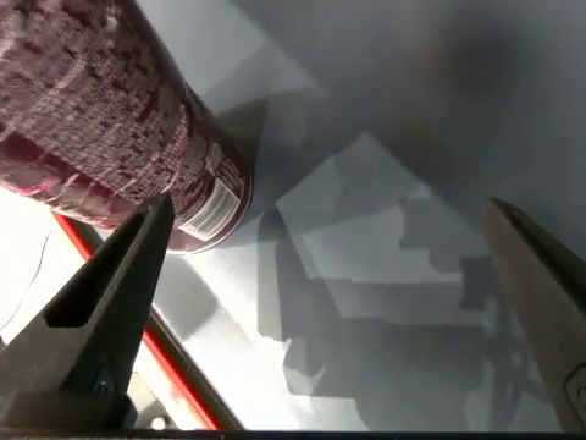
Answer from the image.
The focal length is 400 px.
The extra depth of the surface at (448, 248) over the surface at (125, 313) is 110 mm.
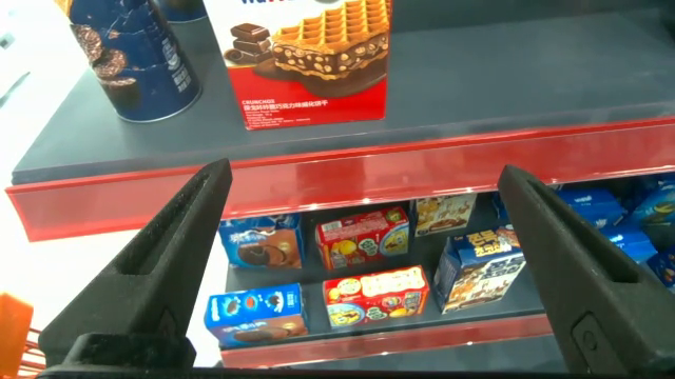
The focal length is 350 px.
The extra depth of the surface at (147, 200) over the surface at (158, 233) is 138 mm.
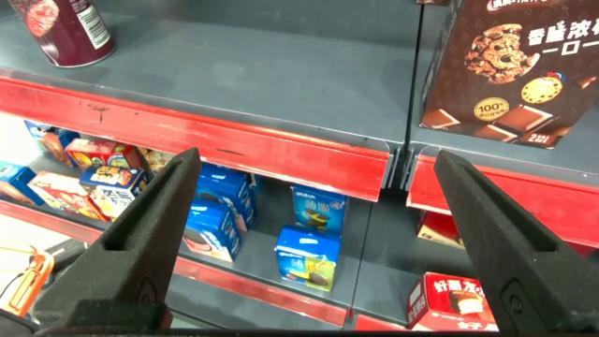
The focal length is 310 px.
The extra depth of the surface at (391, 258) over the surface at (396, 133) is 360 mm.
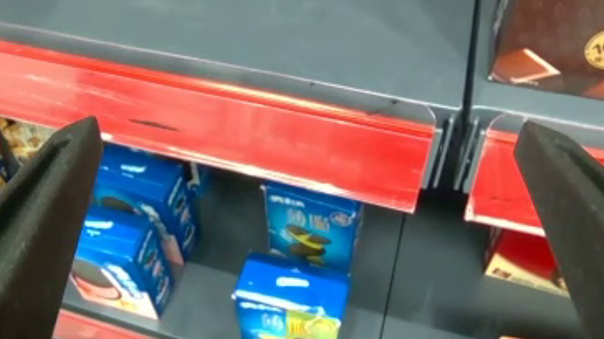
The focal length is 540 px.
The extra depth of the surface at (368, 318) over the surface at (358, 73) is 364 mm.
